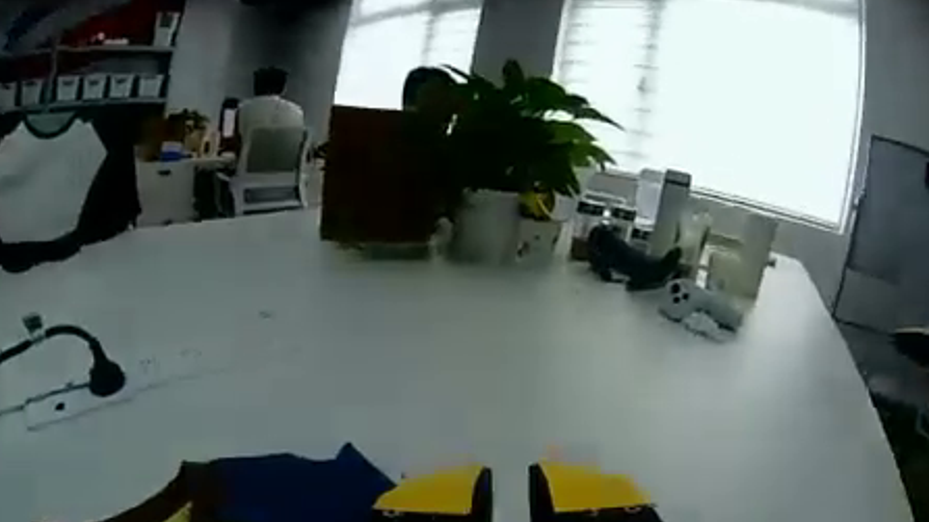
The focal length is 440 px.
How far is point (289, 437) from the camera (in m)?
0.257
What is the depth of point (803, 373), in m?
0.472
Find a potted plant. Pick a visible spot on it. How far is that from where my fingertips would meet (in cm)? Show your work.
Where the fingertips would meet: at (507, 437), depth ≈ 12.4 cm
Potted plant: at (516, 144), depth ≈ 72.4 cm
Ahead = object depth − fingertip depth = 72.4 − 12.4 = 60.0 cm
Right of the fingertips ≈ 0.4 cm
Down from the fingertips ≈ -26.3 cm
Distance = √(ahead² + right² + down²) = √(60.0² + 0.4² + (-26.3)²) = 65.5 cm
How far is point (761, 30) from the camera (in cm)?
173.2
